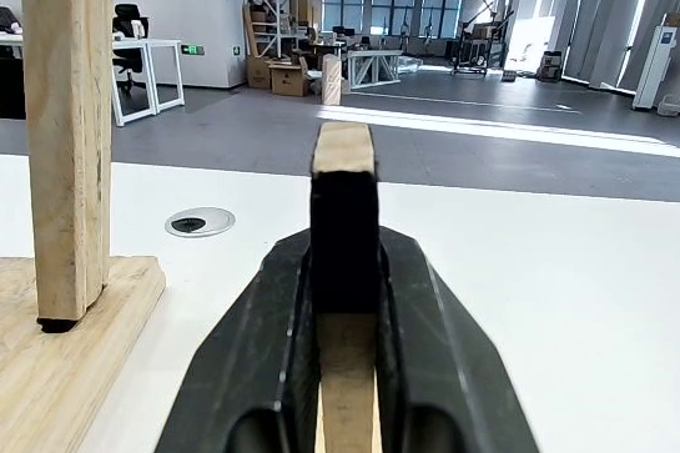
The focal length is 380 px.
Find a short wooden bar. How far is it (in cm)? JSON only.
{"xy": [343, 161], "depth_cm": 6.7}
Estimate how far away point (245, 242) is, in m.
0.288
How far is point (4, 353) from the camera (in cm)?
15.7
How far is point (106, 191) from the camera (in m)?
0.180
